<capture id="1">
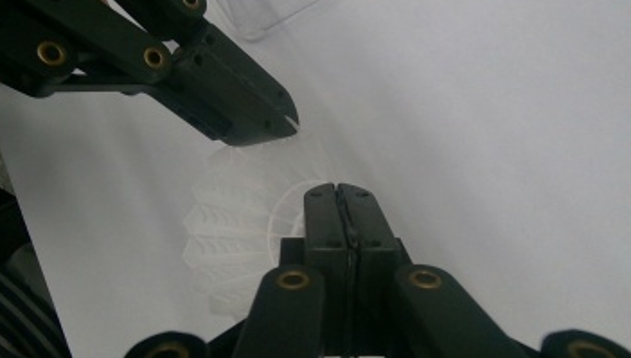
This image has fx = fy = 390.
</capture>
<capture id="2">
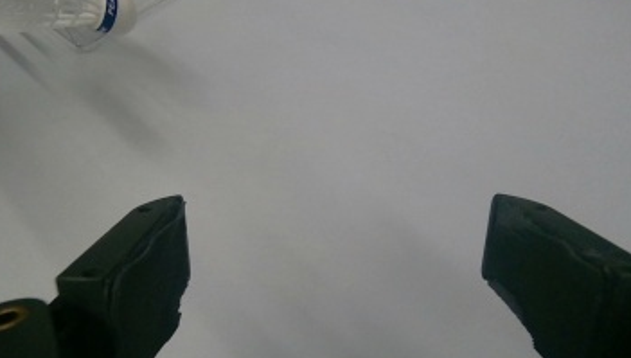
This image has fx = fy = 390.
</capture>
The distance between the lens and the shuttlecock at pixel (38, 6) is 17.7 centimeters.
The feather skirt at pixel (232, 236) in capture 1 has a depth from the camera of 20.1 centimeters.
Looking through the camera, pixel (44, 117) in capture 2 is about 26.9 centimeters away.
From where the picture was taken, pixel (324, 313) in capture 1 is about 6.4 centimeters away.
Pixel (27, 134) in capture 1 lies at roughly 22.6 centimeters from the camera.
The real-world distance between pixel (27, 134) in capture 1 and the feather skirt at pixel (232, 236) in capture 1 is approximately 14.3 centimeters.
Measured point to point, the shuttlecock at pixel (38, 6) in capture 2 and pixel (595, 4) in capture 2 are 38.5 centimeters apart.
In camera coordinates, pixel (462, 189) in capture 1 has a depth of 20.7 centimeters.
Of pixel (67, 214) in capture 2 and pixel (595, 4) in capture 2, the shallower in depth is pixel (67, 214) in capture 2.
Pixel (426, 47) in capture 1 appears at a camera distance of 23.2 centimeters.
